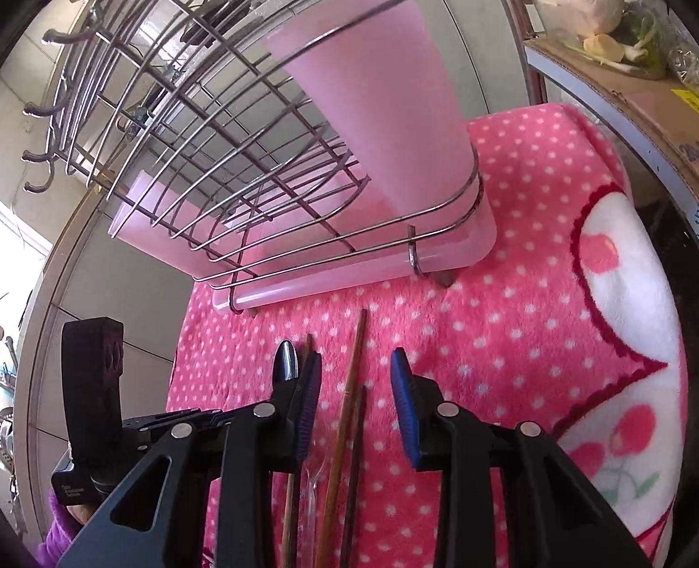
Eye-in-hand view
range the tall pink utensil cup near column 377, row 99 to the dark chopstick near column 354, row 462 - 19.0 cm
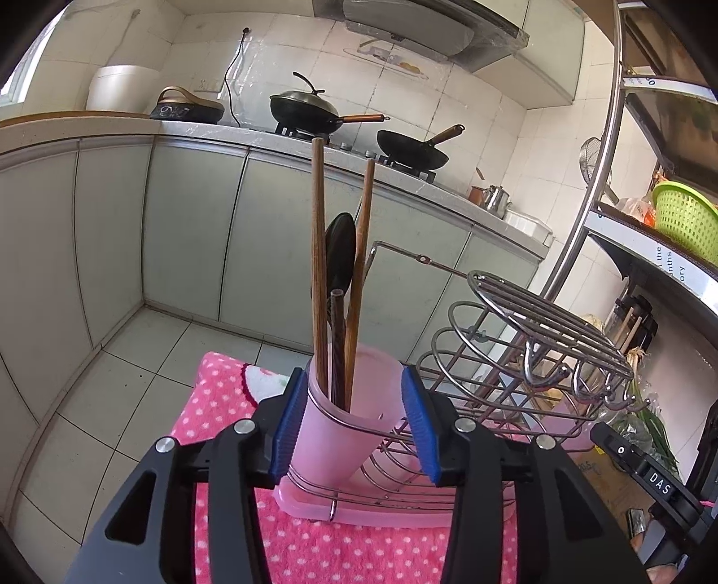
range the black spoon near column 340, row 261 to the pink utensil cup near column 346, row 418 - 7.8 cm
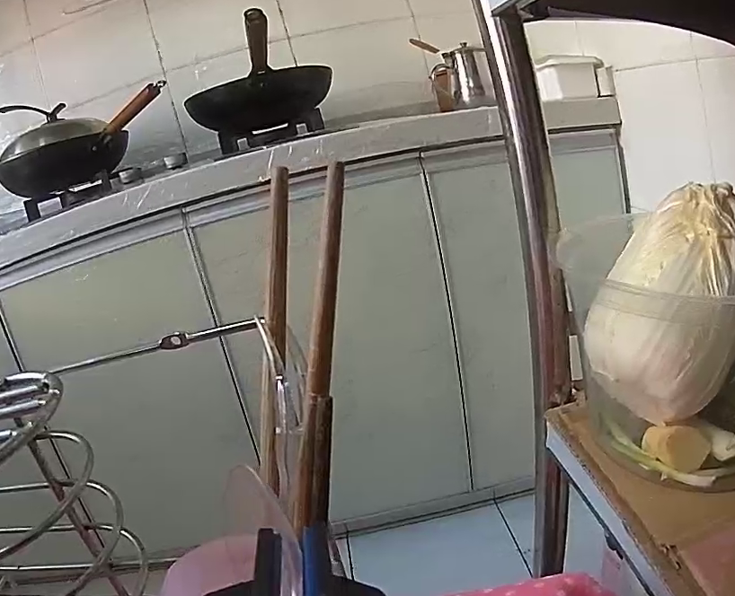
range the spot at column 127, row 563 to the spot at column 79, row 50 - 130.6 cm
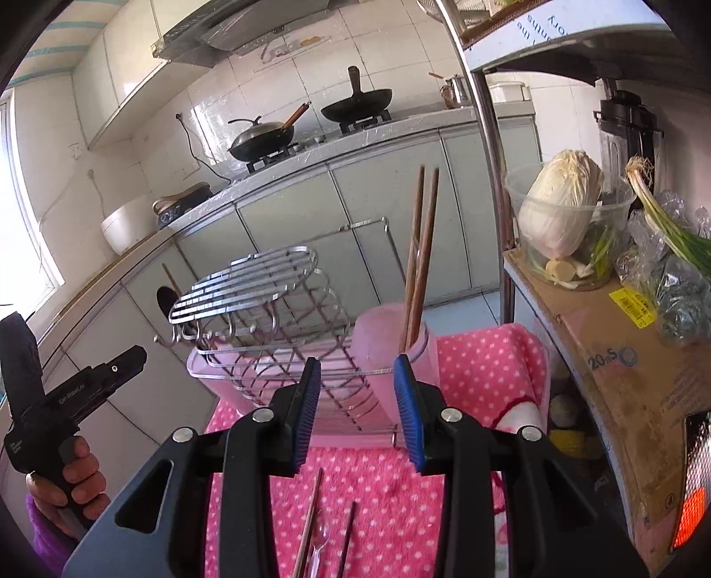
range the spot at column 249, row 227 to the pink dotted cloth near column 485, row 369 - 96.2 cm
